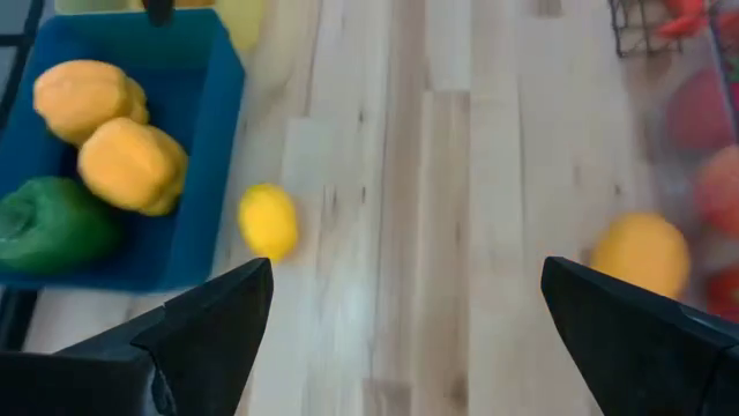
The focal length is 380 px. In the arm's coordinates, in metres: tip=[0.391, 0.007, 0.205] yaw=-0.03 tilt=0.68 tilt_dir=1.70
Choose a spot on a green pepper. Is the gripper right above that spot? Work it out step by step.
Green pepper: at (60, 231)
Spot straight below the gripper: (418, 314)
Offset right in the image ~ -0.275 m
Offset up in the image ~ 0.061 m
Image right, in the arm's axes = (cos(yaw), sin(yaw)) = (cos(-0.03), sin(-0.03)) = (1.000, -0.030)
Image up, in the arm's axes = (-sin(yaw), cos(yaw)) = (0.030, 1.000)
Move = offset right * image right + offset up * image up = -0.275 * (1.000, -0.030) + 0.061 * (0.030, 1.000) = (-0.273, 0.069) m
New position = tip + move = (0.391, 0.007) + (-0.273, 0.069) = (0.118, 0.076) m
Distance to move = sqrt((-0.273)**2 + 0.069**2) = 0.282 m
Lined up (within 0.02 m)? 0.282 >= 0.02, so no
